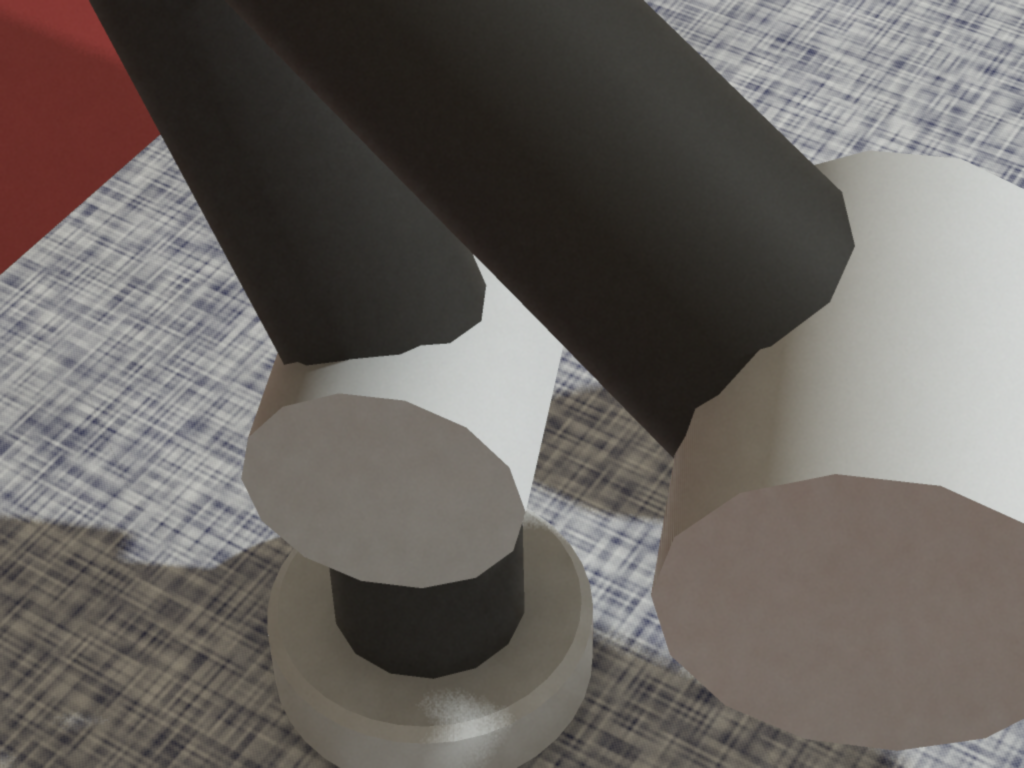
Query: Of the two, the spot at pixel [445, 752] and the spot at pixel [994, 516], which one is farther back?
Result: The spot at pixel [445, 752]
Query: Has the spot at pixel [237, 481] got more than 100 centimeters of space between it and the camera? Yes or no?
Result: No
Query: the depth at the spot at pixel [989, 438]? In cm, please.
Result: 42.7 centimeters
Query: Estimate the camera's range to the spot at pixel [118, 685]. In cm, please.
Result: 80.0 centimeters
Query: What depth does the camera see the spot at pixel [538, 640] at? In cm, please.
Result: 76.7 centimeters
